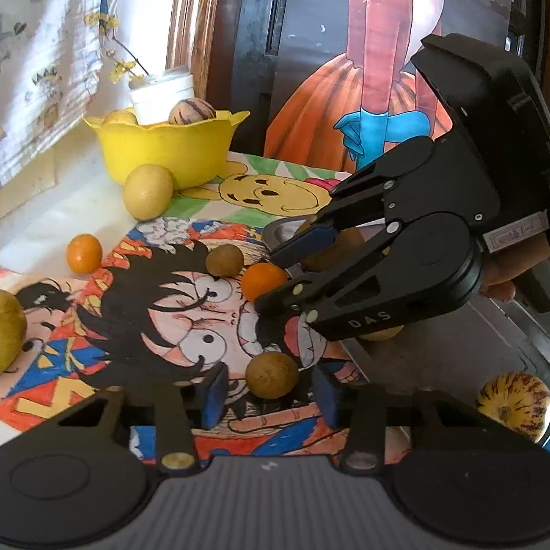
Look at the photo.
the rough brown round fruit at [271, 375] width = 1.1 in
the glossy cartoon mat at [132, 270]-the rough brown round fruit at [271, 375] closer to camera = The rough brown round fruit
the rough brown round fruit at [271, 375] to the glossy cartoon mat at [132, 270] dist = 6.0 in
